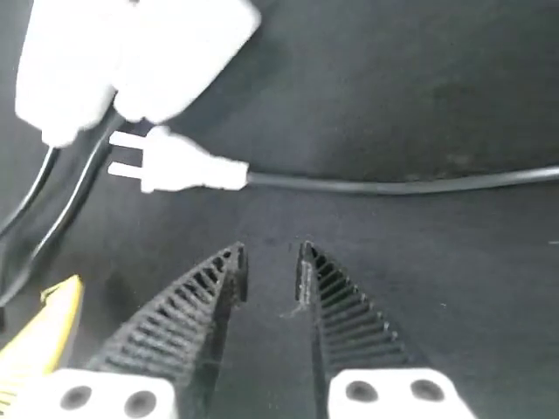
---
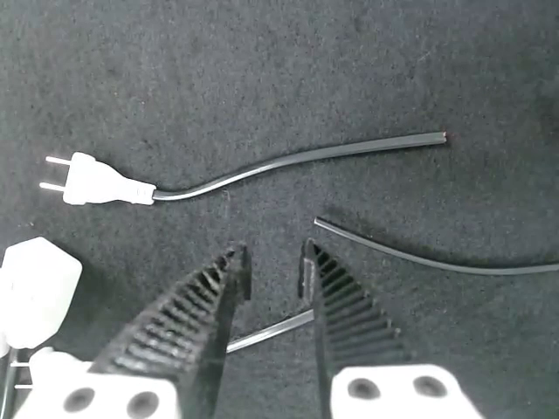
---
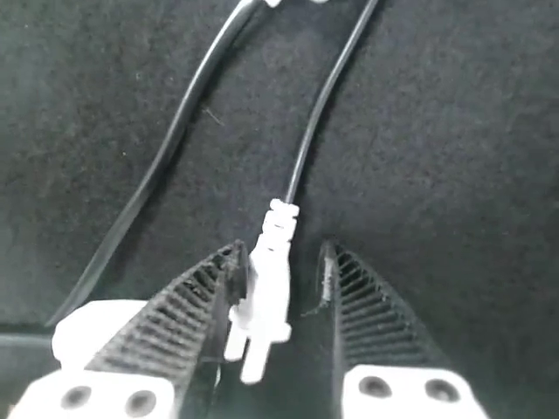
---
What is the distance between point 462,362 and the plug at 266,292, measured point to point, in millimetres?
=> 62 millimetres
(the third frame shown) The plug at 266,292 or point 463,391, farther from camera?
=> the plug at 266,292
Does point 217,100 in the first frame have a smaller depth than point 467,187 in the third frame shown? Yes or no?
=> no
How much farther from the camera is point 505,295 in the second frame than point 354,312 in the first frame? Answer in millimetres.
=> 57 millimetres
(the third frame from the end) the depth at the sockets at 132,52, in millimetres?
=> 133 millimetres
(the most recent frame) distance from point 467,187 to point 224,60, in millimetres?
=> 76 millimetres
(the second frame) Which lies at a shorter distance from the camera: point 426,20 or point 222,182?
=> point 426,20
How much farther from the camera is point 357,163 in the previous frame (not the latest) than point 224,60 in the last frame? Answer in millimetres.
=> 48 millimetres
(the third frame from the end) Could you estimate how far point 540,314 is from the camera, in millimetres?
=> 157 millimetres
